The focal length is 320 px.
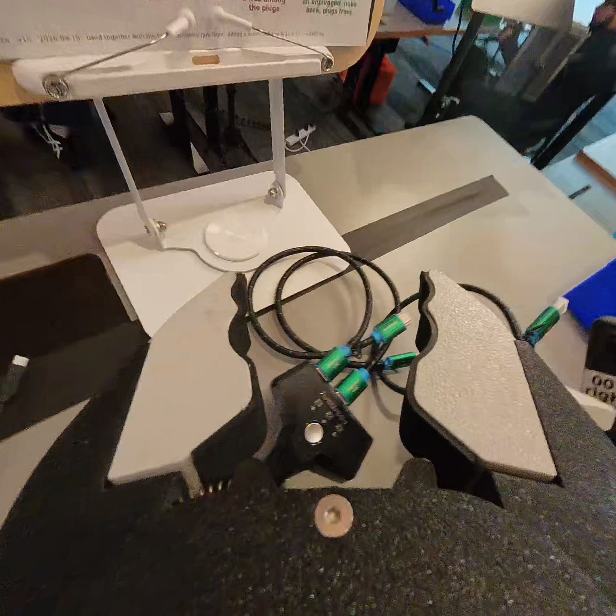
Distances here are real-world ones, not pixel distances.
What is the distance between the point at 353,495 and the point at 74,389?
28.5cm

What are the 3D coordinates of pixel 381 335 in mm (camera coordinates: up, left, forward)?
(-24, -71, 299)

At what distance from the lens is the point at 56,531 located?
0.056 metres

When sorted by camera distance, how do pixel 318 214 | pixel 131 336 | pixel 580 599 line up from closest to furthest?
pixel 580 599, pixel 131 336, pixel 318 214

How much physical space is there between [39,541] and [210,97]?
2.021 meters

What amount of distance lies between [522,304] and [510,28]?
2.955 meters

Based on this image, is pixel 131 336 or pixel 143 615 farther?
pixel 131 336

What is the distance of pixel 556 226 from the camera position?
0.487 metres

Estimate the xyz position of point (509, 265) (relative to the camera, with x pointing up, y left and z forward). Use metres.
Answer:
(0.060, -0.283, 0.423)

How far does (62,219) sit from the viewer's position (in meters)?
0.333

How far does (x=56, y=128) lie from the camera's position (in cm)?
165.0

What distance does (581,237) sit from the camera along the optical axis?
0.487 m

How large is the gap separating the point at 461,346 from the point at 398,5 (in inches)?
100.68

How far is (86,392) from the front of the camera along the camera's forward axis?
0.882ft

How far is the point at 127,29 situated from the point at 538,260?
0.515 meters

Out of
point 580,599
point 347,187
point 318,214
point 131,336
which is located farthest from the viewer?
point 347,187

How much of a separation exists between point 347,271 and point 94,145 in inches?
74.93

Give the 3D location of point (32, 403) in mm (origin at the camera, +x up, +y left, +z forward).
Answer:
(-69, 199, 260)

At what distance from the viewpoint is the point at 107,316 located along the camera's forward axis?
0.979ft

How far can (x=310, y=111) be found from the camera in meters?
2.370

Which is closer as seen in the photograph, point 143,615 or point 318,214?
point 143,615

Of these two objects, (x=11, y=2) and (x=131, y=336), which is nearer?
(x=11, y=2)

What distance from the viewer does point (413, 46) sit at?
336.9 cm
